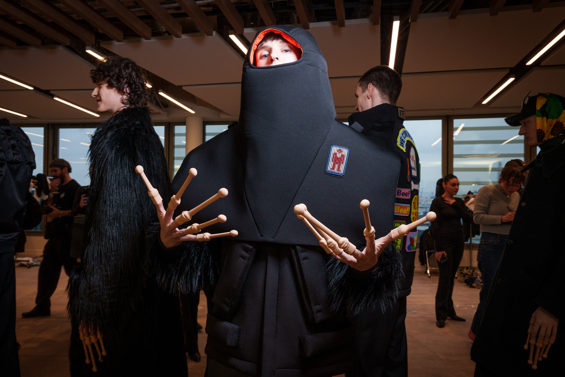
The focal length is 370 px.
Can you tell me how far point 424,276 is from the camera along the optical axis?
20.3ft

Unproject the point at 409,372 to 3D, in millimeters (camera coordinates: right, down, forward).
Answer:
(832, 1206, 2466)

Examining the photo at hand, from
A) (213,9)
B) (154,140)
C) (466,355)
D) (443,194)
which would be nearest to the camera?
(154,140)

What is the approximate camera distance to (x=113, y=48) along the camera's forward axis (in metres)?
3.67

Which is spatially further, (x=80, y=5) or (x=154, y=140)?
(x=80, y=5)

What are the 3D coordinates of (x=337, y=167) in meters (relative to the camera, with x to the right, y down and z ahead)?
(0.13, -0.05, 0.88)

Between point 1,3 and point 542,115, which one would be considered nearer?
point 542,115

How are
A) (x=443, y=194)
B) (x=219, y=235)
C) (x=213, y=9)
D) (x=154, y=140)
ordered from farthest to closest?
(x=443, y=194) > (x=213, y=9) > (x=154, y=140) > (x=219, y=235)

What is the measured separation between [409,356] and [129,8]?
3.61 meters

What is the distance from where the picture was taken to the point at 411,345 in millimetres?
3011

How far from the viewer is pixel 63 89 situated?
5113 mm

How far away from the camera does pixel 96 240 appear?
123cm

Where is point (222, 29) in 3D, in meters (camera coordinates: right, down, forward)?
(-0.57, -1.52, 3.55)

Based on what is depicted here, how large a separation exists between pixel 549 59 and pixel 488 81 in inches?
27.4

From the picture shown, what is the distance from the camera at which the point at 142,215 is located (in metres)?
1.28

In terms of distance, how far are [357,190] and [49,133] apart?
27.4ft

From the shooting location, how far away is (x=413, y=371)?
250 centimetres

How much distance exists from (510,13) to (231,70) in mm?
2687

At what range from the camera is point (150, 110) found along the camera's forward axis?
1531 millimetres

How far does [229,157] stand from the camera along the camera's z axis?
0.95 m

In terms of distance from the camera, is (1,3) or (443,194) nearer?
(1,3)

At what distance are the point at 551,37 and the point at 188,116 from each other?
5.52 meters

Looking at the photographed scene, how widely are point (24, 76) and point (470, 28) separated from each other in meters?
4.90
